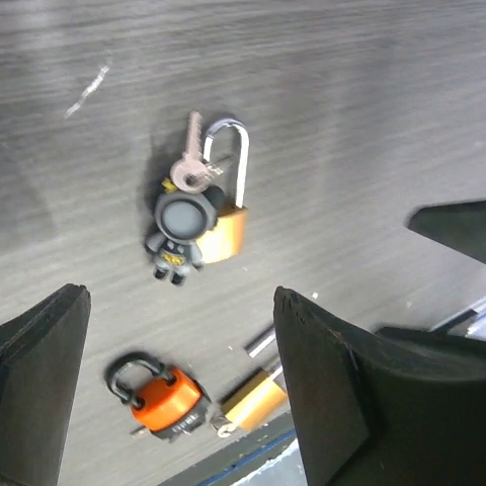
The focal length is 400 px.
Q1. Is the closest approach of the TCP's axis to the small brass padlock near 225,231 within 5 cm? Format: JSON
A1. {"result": true}

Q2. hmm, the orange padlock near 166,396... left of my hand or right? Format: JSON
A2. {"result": "left"}

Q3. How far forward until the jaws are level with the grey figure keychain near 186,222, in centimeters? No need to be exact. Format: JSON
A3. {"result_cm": 4}

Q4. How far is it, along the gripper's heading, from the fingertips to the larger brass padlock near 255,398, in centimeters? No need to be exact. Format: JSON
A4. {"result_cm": 3}

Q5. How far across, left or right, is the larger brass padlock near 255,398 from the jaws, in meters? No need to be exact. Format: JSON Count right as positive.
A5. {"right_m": 0.06}

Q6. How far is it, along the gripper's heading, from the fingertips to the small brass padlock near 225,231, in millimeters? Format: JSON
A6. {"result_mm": 52}

